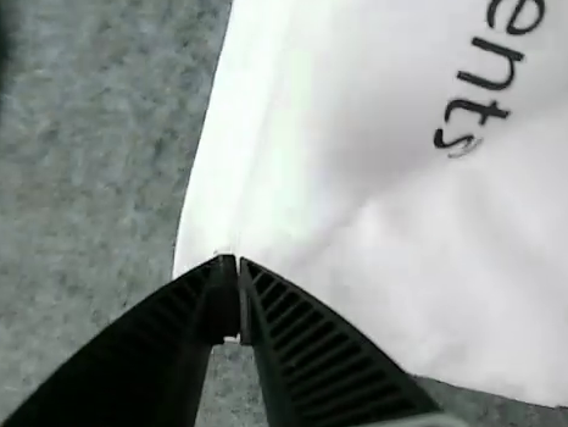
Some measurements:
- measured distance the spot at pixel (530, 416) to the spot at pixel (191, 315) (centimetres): 19.8
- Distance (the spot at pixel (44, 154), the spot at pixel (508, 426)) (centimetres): 22.0
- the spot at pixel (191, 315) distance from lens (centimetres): 11.0
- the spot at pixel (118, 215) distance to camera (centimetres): 18.8
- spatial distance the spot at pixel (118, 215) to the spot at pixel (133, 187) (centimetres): 1.3
